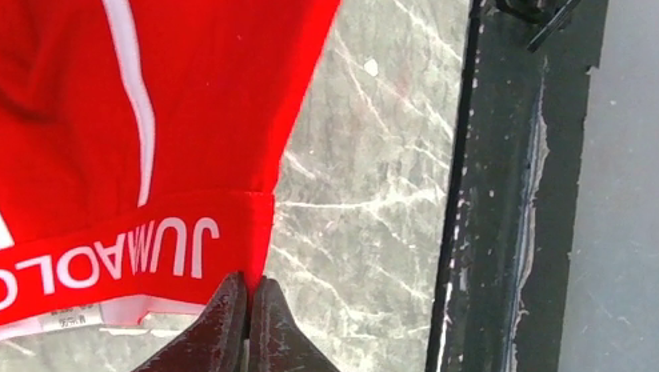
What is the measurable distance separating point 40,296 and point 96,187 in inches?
2.32

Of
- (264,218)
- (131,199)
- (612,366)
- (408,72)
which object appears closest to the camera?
(264,218)

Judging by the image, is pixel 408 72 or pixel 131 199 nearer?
pixel 131 199

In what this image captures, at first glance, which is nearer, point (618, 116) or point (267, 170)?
point (267, 170)

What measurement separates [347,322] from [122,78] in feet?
0.651

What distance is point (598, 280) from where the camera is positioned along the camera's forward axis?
0.476m

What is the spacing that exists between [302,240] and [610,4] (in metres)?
0.325

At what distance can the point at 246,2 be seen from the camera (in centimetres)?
16.9

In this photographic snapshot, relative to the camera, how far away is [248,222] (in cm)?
15.8

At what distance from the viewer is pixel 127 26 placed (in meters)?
0.273

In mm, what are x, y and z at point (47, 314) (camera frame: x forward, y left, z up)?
(273, 141, -64)

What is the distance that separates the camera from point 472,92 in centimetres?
41.4

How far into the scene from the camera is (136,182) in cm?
28.0

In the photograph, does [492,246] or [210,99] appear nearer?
[210,99]

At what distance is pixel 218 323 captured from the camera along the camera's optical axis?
10.3 centimetres

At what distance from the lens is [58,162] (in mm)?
269

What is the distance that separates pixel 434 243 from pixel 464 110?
9.6cm

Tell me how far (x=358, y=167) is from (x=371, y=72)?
6.0cm

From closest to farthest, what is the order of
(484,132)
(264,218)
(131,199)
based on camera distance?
(264,218) → (131,199) → (484,132)

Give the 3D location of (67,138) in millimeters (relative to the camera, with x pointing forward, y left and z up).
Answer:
(270, 127, 23)

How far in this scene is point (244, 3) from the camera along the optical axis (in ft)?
0.556

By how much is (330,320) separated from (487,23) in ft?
0.771

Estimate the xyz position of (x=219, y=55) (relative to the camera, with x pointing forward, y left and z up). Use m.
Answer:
(0.169, 0.032, 0.038)
